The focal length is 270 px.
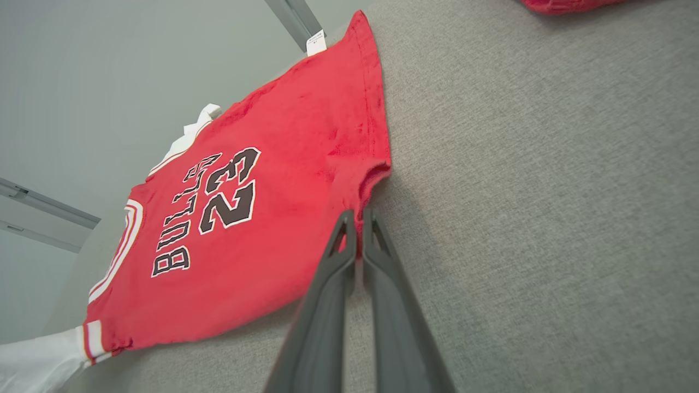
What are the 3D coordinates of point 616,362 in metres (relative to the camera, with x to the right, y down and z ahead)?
(0.107, 0.067, 0.101)

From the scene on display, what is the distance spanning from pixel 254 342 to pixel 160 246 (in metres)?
0.157

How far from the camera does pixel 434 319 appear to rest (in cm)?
13.9

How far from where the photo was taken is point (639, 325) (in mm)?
102

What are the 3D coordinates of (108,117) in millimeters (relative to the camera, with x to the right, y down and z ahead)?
(-601, -198, 643)

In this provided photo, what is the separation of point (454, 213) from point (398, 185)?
0.042 metres

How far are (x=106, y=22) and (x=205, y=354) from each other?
2.170 ft

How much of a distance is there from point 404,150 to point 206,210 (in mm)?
190

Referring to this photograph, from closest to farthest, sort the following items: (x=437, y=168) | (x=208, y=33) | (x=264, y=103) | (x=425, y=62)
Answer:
(x=437, y=168)
(x=425, y=62)
(x=264, y=103)
(x=208, y=33)

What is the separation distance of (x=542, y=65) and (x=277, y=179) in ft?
0.669

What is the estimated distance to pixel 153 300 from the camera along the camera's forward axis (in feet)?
0.784

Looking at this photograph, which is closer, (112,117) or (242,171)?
(242,171)

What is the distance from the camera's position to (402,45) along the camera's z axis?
253 millimetres

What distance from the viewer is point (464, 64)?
20.1 cm

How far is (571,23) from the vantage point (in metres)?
0.173

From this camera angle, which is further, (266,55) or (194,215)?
(266,55)

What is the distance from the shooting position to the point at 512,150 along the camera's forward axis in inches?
6.10

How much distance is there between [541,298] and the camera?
12.1cm

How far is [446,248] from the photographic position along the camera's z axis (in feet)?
0.493

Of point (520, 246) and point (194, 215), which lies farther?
point (194, 215)

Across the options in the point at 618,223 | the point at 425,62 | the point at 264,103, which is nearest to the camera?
the point at 618,223

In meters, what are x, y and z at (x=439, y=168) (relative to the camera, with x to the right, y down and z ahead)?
(0.058, -0.017, 0.172)

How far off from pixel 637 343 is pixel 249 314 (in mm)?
200
